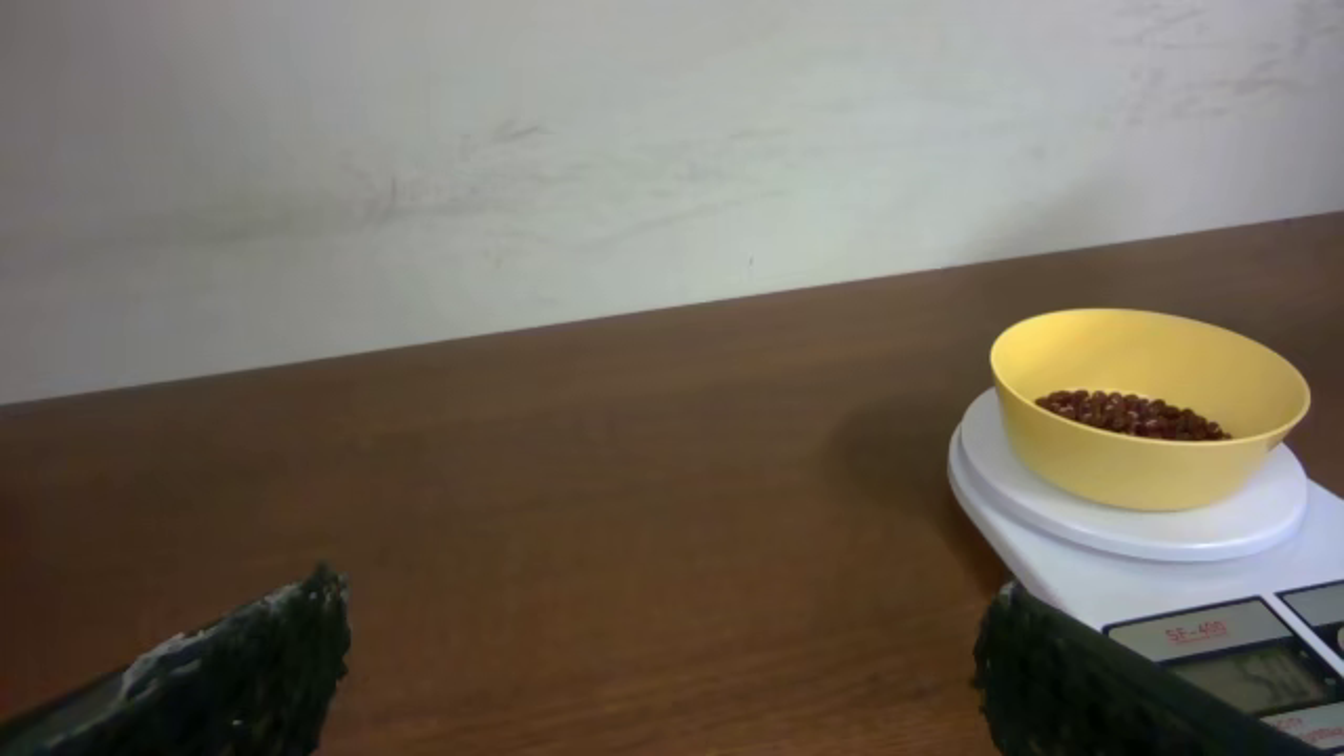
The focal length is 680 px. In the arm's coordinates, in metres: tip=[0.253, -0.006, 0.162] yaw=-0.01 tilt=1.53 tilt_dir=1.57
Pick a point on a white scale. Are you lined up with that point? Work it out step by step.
White scale: at (1206, 584)
Spot straight below the gripper: below the image
Gap right in the image ≈ 0.198 m
Gap up in the image ≈ 0.132 m
Image right, in the arm's axes = (cos(yaw), sin(yaw)) = (cos(-0.01), sin(-0.01)) = (1.000, -0.010)
Image up, in the arm's axes = (-sin(yaw), cos(yaw)) = (0.010, 1.000)
Move = gap right · image right + gap up · image up = 0.198 · (1.000, -0.010) + 0.132 · (0.010, 1.000) = (0.199, 0.130) m
Target = tip + move = (0.253, -0.006) + (0.199, 0.130) = (0.452, 0.124) m
Length of the move = √(0.199² + 0.130²) = 0.238 m
Lined up (within 0.02 m)? 0.238 ≥ 0.02, so no
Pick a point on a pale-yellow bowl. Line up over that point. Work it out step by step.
Pale-yellow bowl: at (1156, 355)
Spot straight below the gripper: below the image
Gap right in the image ≈ 0.235 m
Gap up in the image ≈ 0.241 m
Image right, in the arm's axes = (cos(yaw), sin(yaw)) = (cos(-0.01), sin(-0.01)) = (1.000, -0.010)
Image up, in the arm's axes = (-sin(yaw), cos(yaw)) = (0.010, 1.000)
Move = gap right · image right + gap up · image up = 0.235 · (1.000, -0.010) + 0.241 · (0.010, 1.000) = (0.237, 0.239) m
Target = tip + move = (0.253, -0.006) + (0.237, 0.239) = (0.490, 0.233) m
Length of the move = √(0.237² + 0.239²) = 0.337 m
Lined up already (within 0.02 m)? 0.337 ≥ 0.02, so no
